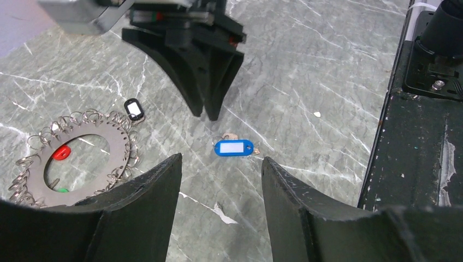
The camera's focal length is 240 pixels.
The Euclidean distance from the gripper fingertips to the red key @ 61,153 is 287 mm.
